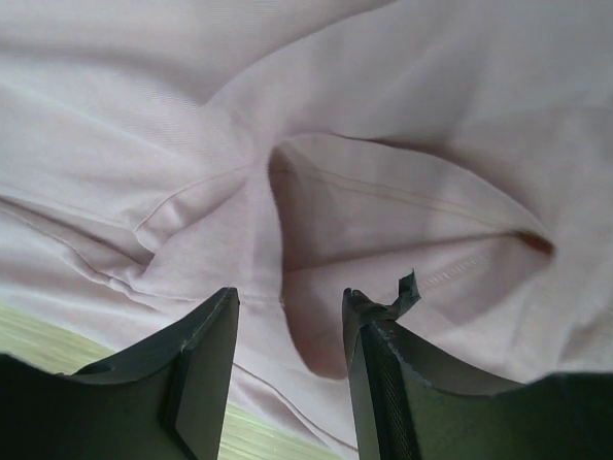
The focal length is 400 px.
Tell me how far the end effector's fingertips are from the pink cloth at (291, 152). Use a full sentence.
From the fingertips, the distance to the pink cloth at (291, 152) comes to 64 millimeters.
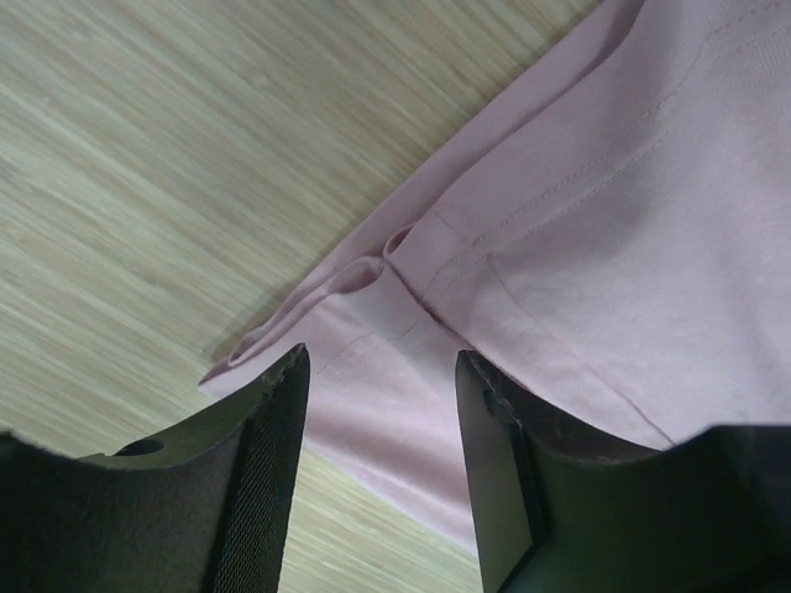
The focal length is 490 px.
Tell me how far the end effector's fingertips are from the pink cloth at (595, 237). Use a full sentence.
From the fingertips, the distance to the pink cloth at (595, 237) comes to 70 millimeters.
